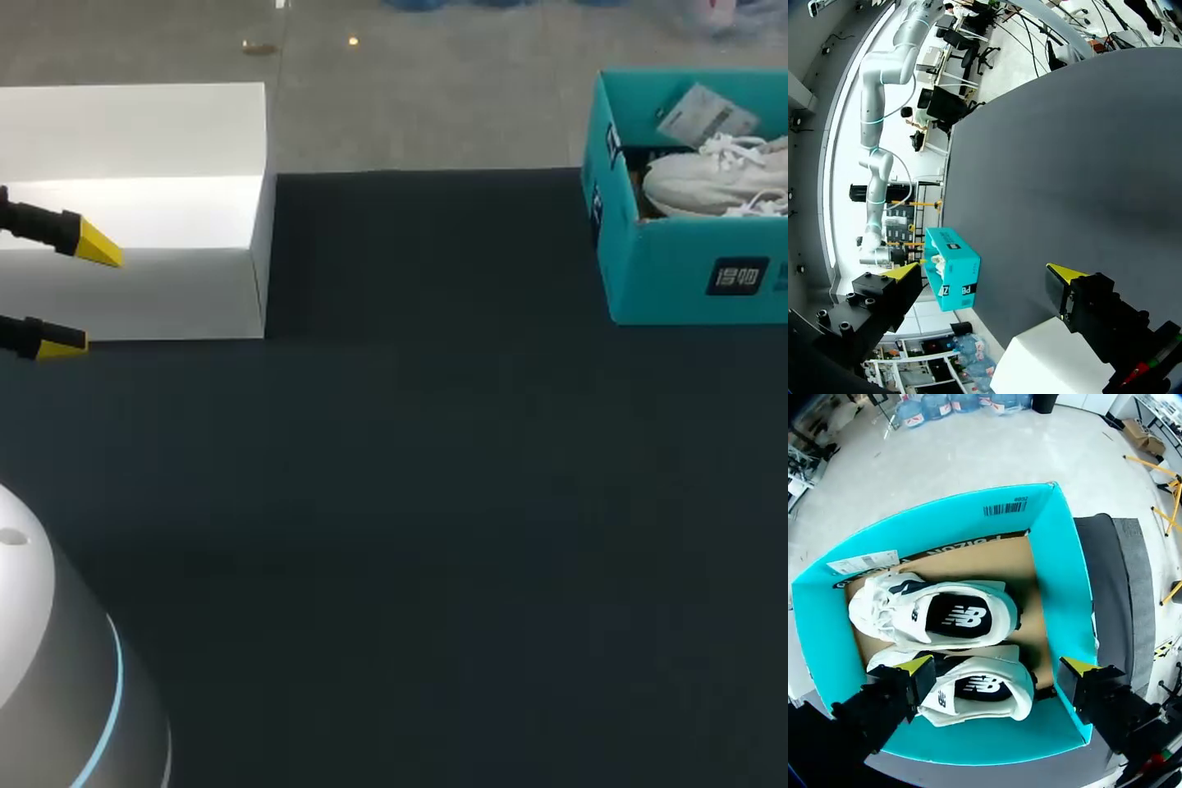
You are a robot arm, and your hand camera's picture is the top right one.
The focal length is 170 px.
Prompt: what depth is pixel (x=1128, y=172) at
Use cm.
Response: 24.1

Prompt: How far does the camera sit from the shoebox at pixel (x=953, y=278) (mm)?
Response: 641

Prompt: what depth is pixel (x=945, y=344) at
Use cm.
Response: 215.5

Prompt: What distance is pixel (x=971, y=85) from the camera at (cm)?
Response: 272.4

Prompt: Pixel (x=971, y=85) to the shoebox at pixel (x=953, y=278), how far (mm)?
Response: 3170

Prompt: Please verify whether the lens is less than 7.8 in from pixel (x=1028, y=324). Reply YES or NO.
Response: NO

